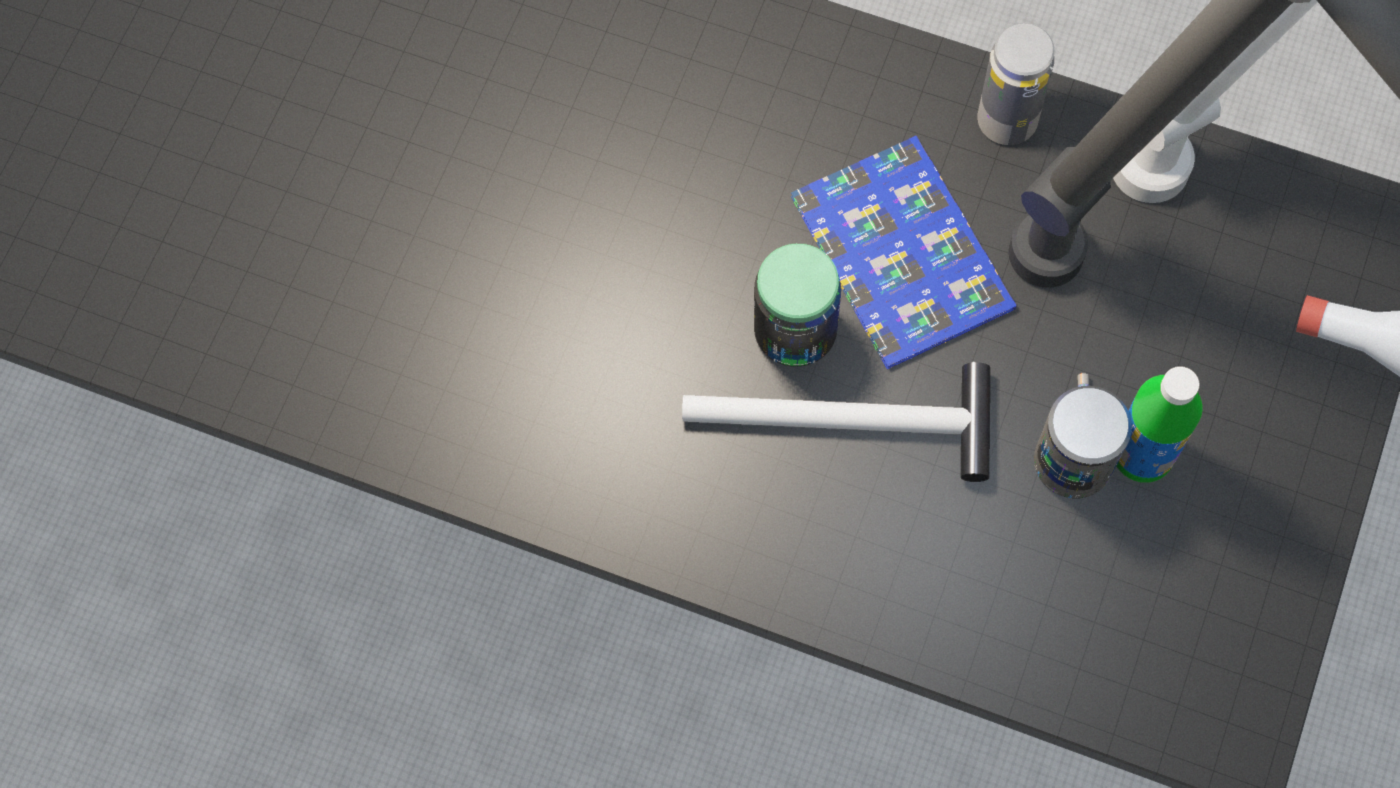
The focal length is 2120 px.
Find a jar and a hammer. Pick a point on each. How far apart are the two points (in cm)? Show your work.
Jar: at (796, 305), depth ≈ 191.4 cm
Hammer: at (870, 417), depth ≈ 197.9 cm
Difference across the image ≈ 12.5 cm
Depth difference = 197.9 − 191.4 = 6.5 cm
Distance = √(difference across the image² + depth difference²) = √(12.5² + 6.5²) = 14.1 cm
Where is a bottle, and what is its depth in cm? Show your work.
Position in the image: (1161, 424)
Edges: (1129, 409), (1188, 438)
Size in the image = √((1188 − 1129)² + (438 − 409)²) = 66 px
Actual size ≈ 5.7 cm
Distance from the camera = focal length × actual size ÷ size in the image = 2120 × 5.7 ÷ 66 = 183.1 cm
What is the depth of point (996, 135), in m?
2.083
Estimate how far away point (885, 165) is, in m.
2.086
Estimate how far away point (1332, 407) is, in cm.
199.8
